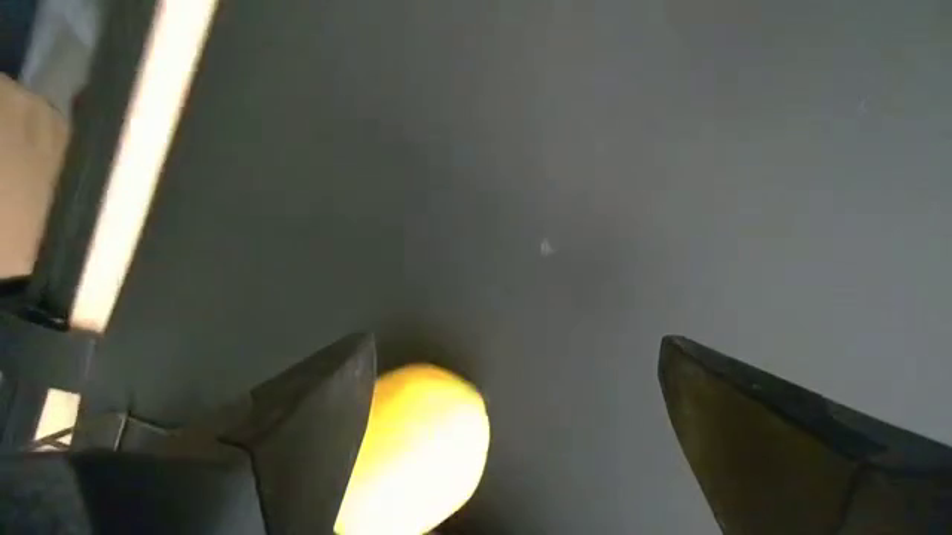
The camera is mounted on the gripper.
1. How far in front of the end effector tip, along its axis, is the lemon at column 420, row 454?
Approximately 0.035 metres.
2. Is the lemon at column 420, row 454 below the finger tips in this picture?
Yes.
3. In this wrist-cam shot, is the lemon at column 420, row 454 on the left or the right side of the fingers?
Left.
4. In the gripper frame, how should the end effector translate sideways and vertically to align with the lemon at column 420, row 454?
Left by 0.030 metres; down by 0.060 metres.
